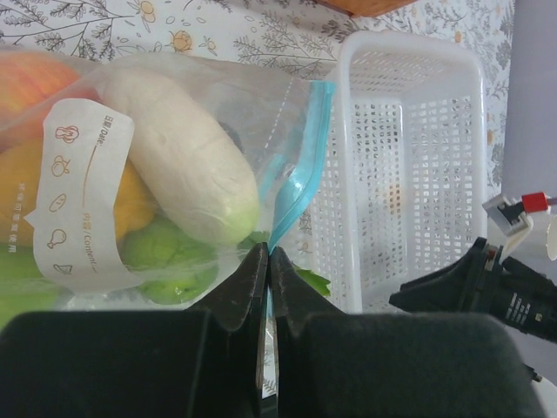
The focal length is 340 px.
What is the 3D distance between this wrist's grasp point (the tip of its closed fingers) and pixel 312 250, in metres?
0.28

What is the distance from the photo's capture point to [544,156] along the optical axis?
0.70 metres

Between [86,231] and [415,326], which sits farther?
[86,231]

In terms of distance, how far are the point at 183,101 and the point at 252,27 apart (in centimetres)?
19.7

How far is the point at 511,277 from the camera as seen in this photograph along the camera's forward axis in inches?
13.36

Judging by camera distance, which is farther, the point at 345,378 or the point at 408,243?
the point at 408,243

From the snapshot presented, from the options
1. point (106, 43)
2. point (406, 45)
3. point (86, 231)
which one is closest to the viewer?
point (86, 231)

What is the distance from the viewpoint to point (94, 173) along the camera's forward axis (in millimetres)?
181

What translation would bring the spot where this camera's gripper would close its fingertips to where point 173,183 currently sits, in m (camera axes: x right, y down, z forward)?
(-0.056, -0.035, 0.051)

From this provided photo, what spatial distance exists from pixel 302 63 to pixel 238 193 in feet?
0.86

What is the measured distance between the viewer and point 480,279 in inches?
13.61

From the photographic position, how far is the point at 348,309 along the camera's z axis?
350 millimetres

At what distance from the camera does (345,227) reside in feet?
1.08

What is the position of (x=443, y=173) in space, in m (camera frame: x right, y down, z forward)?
(0.249, -0.056, 0.492)

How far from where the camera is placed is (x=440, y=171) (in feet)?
1.62

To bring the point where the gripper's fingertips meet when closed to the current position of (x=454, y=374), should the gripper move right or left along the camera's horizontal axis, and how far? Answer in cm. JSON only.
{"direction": "right", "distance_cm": 1.8}

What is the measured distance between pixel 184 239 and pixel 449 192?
0.42 metres

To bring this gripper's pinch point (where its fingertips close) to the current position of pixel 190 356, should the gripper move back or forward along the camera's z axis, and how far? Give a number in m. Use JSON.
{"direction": "back", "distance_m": 0.117}

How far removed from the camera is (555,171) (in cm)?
68.3

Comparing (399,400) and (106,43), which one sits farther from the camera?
(106,43)

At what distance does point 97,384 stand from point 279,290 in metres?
0.07

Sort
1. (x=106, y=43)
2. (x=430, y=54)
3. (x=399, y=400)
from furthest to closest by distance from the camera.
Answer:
(x=430, y=54) → (x=106, y=43) → (x=399, y=400)

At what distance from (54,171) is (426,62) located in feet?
1.26

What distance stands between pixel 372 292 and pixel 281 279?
43.3 cm

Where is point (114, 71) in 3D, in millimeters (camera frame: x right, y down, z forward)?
(-101, -90, 216)

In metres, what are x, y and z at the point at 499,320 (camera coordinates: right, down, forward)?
(0.230, 0.108, 0.339)

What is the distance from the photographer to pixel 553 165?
686 millimetres
